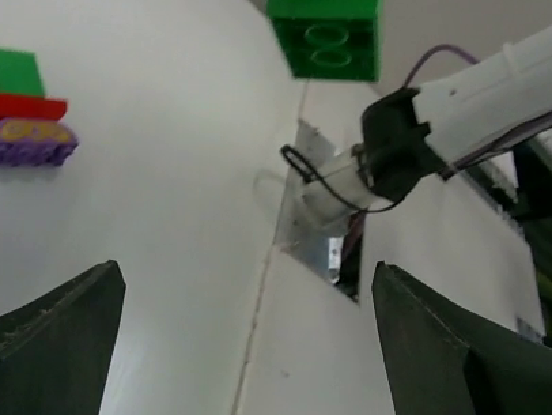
> Were the purple lego near <16, 142> exchanged with an item placed at the very middle of the picture, in which direction, right or left, would the purple lego near <16, 142> be carried?
right
> Which direction, right or left, do you sweep the purple lego near <16, 142> to get it closer to the gripper, as the camera sees it?
right
